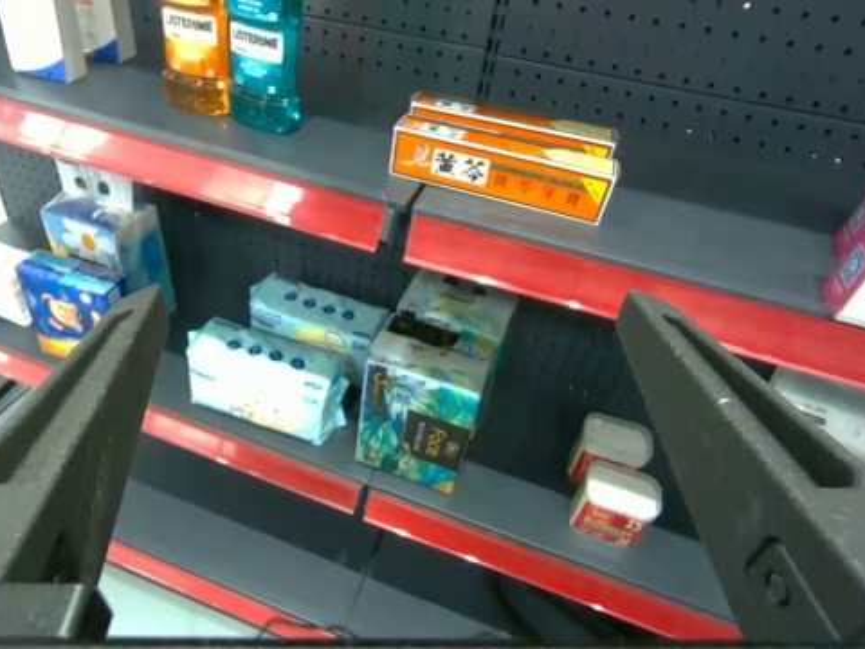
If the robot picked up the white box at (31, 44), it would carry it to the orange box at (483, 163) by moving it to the right in the frame.
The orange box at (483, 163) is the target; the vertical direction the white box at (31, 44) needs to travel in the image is down.
